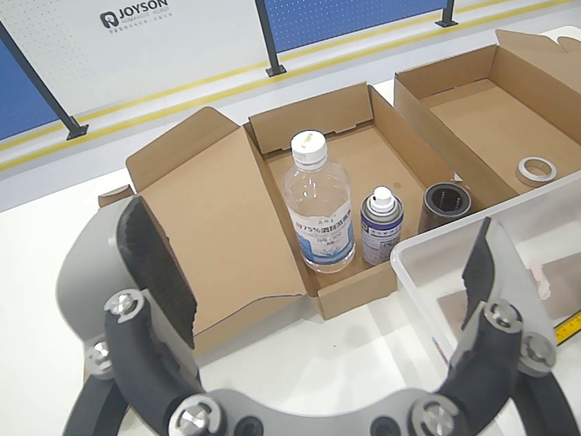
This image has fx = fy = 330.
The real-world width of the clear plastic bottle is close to 6.1 cm.
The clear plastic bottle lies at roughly 30.3 cm from the camera.
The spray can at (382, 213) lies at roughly 32.8 cm from the camera.
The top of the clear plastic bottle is 18.3 cm above the table.
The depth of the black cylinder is 37.7 cm.
